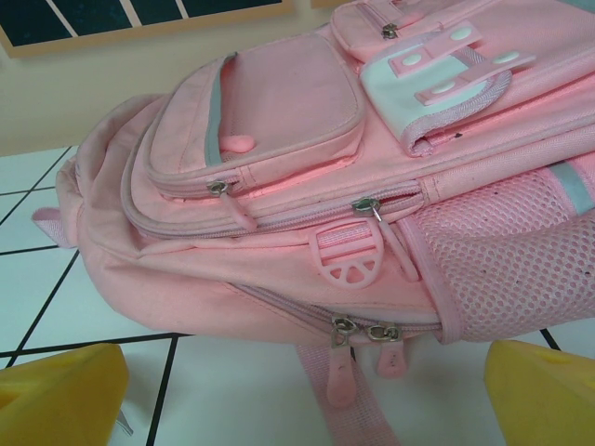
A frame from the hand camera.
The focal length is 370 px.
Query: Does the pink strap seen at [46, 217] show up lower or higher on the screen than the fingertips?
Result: higher
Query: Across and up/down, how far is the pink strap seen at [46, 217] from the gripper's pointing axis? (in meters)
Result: 0.206 meters left and 0.053 meters down
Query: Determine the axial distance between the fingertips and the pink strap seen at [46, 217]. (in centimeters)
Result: 19.9 centimeters
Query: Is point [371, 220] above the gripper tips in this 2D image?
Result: yes
